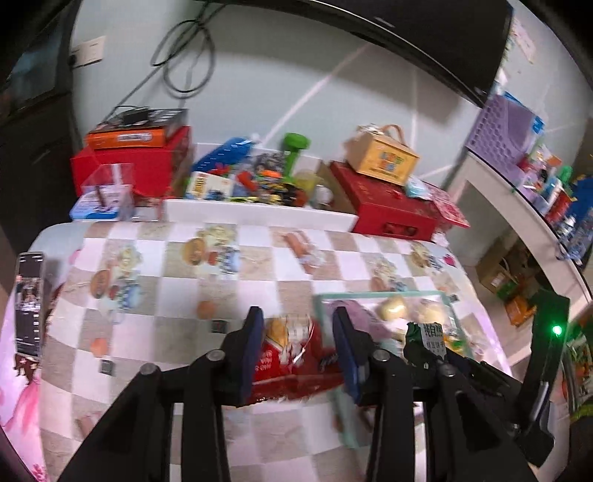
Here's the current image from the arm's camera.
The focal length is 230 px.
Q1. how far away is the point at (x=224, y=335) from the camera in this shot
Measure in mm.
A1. 279mm

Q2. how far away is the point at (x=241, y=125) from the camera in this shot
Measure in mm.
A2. 573mm

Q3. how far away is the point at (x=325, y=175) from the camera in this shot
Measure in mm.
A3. 660mm

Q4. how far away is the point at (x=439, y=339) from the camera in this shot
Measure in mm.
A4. 183mm

